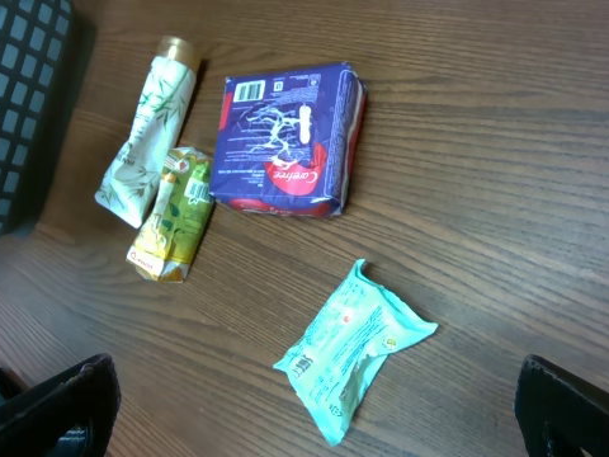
Query: Is it wrong to say the packet near <367, 325> isn't to the left of the gold cap near <175, 50>?
Result: No.
Query: To turn away from the gold cap near <175, 50>, should the wrist camera pan left or right?
Result: Right.
